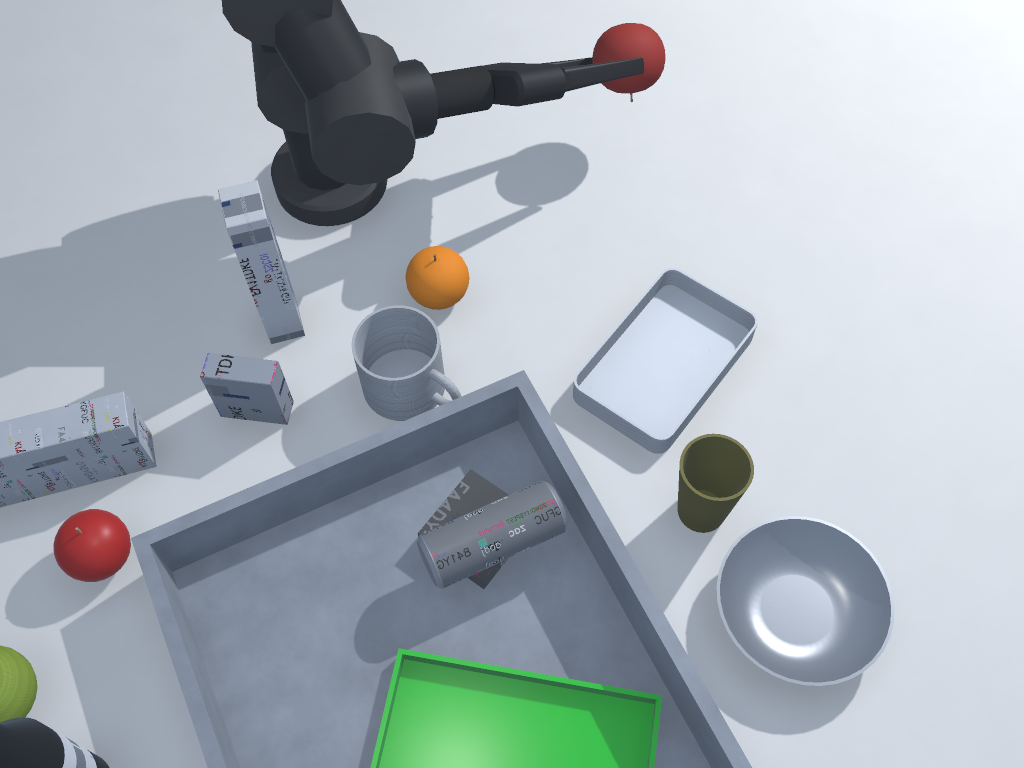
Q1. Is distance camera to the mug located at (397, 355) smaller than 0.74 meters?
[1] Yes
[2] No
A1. 2

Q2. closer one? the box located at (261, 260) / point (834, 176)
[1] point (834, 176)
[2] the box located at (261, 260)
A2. 2

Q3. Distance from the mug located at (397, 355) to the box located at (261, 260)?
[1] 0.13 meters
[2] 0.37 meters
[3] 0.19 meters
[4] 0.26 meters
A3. 3

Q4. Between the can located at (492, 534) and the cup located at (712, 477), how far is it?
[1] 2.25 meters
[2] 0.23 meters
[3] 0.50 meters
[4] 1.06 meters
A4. 2

